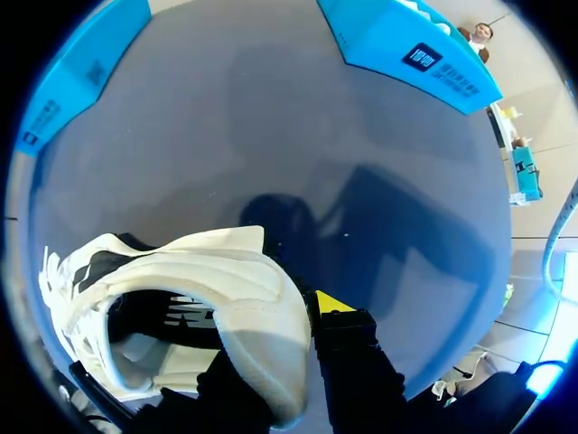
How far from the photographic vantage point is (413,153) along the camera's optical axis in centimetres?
22.1

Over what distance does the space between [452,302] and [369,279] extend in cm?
21.8

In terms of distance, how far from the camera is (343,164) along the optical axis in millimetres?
195

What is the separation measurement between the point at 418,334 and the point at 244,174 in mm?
330

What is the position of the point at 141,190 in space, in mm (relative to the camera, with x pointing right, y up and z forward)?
(-168, 34, 144)

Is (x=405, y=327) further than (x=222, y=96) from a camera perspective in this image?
Yes

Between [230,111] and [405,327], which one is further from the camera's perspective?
[405,327]

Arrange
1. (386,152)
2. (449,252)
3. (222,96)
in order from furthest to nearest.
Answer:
(449,252)
(386,152)
(222,96)

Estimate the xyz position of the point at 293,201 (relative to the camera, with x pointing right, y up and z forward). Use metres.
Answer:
(-0.008, 0.020, 0.181)

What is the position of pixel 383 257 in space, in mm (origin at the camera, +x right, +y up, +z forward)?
(94, -40, 203)

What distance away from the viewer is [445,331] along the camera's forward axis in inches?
9.42

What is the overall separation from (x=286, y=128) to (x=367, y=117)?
108 mm

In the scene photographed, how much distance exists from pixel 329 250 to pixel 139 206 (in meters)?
0.206

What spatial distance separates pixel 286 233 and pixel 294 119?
0.398 ft

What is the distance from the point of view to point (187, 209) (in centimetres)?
15.7

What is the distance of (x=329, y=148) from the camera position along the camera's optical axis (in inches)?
7.53

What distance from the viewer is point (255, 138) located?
17.4 cm

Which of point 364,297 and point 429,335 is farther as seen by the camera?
point 429,335

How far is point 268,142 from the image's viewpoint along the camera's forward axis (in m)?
0.177

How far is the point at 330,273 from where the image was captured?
0.187 metres

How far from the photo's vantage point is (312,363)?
0.588ft

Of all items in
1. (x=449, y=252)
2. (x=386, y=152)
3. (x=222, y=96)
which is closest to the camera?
(x=222, y=96)

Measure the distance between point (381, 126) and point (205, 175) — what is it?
218mm
